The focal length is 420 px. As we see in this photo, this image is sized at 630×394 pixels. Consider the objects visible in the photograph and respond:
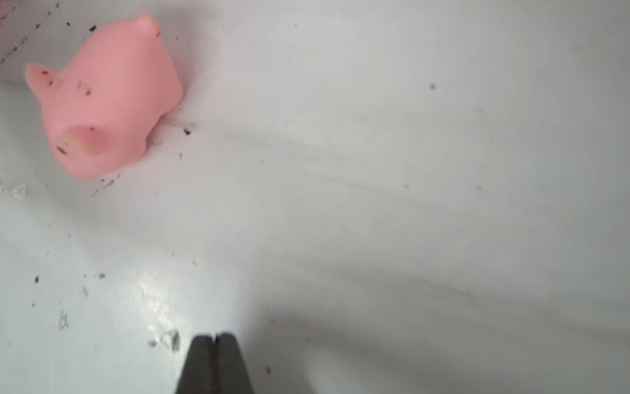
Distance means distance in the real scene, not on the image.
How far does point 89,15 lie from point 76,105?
53mm

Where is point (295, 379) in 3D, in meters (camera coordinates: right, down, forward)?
(-0.006, 0.039, 0.109)

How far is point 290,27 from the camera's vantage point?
113mm

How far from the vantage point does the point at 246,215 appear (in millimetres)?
113

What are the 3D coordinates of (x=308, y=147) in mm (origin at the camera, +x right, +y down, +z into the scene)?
(-2, -12, 110)

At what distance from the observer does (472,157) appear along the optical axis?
0.338ft

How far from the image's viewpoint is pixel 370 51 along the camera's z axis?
0.109m

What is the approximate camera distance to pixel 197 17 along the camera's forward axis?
0.393ft

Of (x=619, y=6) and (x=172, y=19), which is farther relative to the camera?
(x=172, y=19)

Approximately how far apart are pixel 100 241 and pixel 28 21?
0.091 meters

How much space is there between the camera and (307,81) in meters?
0.111

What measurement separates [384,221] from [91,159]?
0.253 feet

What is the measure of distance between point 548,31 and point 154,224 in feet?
0.348

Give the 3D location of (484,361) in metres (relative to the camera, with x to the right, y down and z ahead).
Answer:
(0.031, 0.029, 0.101)

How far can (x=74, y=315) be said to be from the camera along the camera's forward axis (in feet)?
0.398

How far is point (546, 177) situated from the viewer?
100 mm

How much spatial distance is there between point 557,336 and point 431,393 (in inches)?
1.01

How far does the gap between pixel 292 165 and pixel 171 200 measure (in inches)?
1.44

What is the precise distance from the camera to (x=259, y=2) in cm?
11.6

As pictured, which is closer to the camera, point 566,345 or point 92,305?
point 566,345
